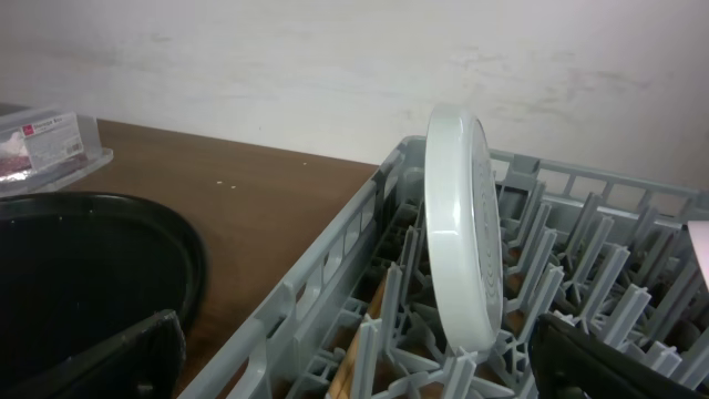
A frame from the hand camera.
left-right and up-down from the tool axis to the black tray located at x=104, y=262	left by 25.4cm, down by 13.9cm
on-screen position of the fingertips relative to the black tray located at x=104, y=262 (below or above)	below
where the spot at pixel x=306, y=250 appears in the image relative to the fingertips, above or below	above
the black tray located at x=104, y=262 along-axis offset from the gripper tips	23.2cm
